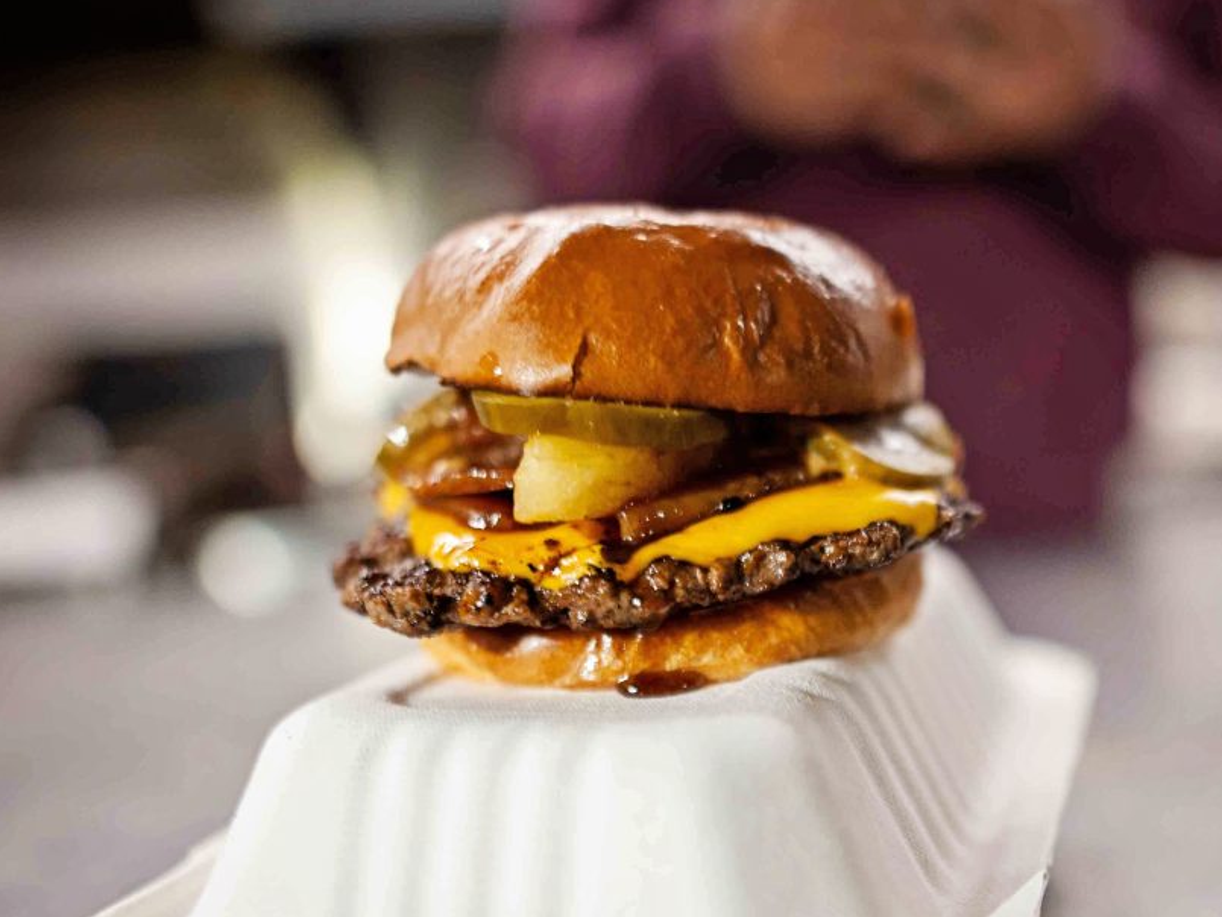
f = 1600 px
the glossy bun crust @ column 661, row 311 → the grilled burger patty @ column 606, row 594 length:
5.5 centimeters
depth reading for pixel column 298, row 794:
29.4 centimeters
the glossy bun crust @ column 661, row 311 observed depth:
30.4 centimeters
